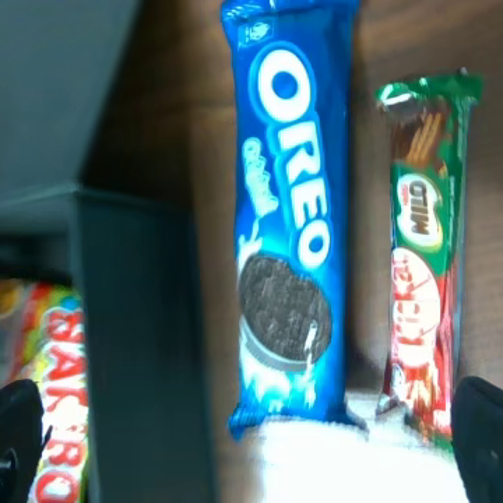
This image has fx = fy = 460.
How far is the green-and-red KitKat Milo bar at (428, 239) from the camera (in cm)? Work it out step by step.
Real size: about 13.6 cm
Edge pixels: (428, 77), (428, 438)
Size in the image = 438 - 77 = 361 px
Depth = focal length * real size / size in the image = 460 * 13.6 / 361 = 17.3 cm
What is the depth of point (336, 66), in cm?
18.2
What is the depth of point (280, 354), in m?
0.170
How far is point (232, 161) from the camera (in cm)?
22.7
